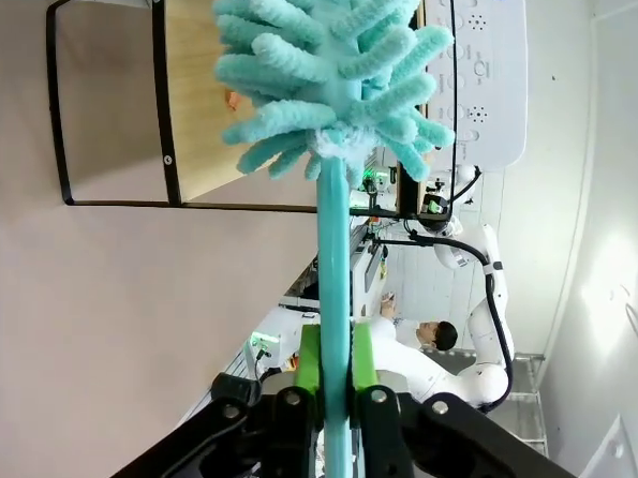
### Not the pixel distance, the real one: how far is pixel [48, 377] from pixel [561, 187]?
Roughly 382.8 centimetres in a straight line.

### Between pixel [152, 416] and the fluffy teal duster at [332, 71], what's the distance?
Somewhere around 54.6 centimetres.

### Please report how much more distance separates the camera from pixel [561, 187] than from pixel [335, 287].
Just about 299.5 centimetres.

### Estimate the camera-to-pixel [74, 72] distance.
Approximately 32.4 centimetres.

